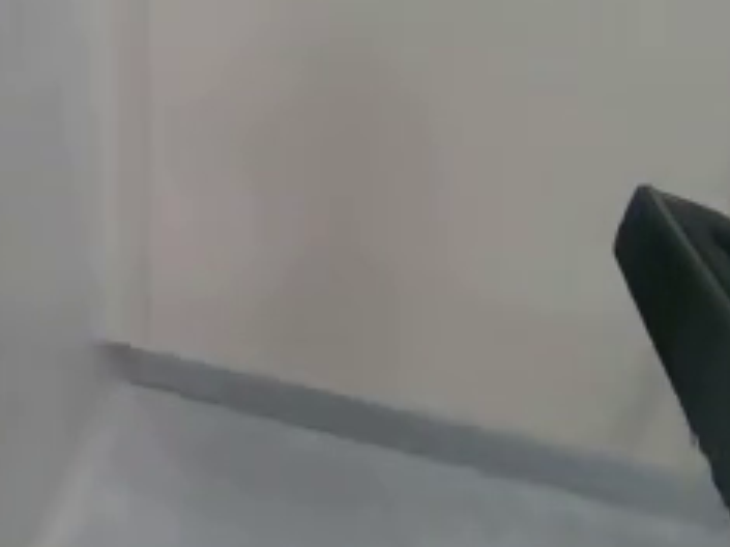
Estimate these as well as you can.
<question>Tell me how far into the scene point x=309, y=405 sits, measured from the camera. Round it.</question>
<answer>Approx. 38 in.</answer>
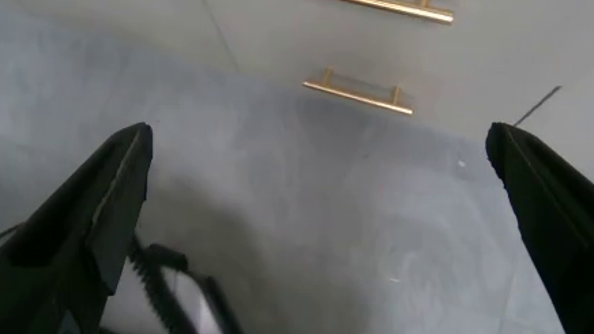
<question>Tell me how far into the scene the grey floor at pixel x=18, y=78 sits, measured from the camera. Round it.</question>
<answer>Approx. 36 in.</answer>
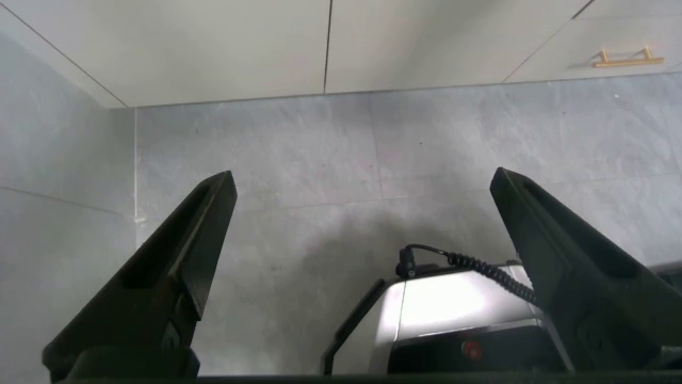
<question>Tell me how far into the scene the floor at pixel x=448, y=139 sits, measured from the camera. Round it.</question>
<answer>Approx. 34 in.</answer>
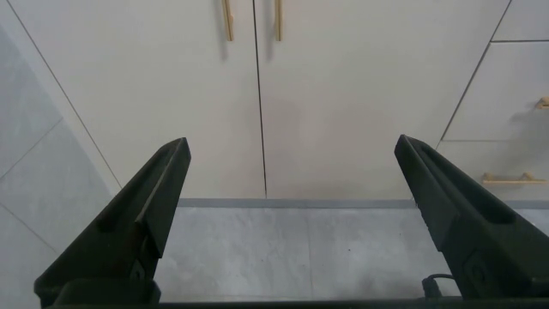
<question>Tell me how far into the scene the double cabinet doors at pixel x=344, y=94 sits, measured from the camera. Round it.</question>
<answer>Approx. 22 in.</answer>
